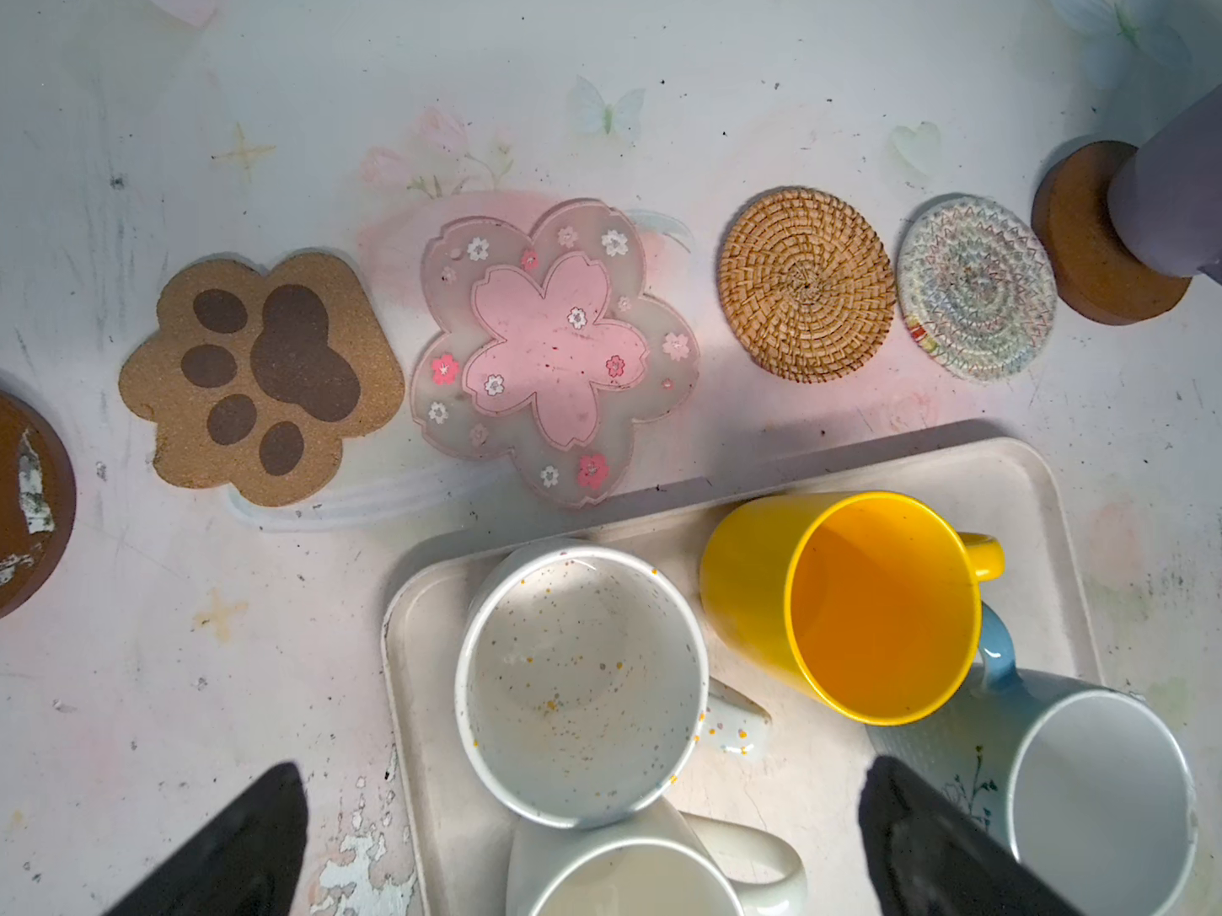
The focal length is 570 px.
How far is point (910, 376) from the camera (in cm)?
33.5
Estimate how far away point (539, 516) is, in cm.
29.4
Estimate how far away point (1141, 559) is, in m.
0.348
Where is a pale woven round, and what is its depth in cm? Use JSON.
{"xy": [806, 275], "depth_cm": 32.7}
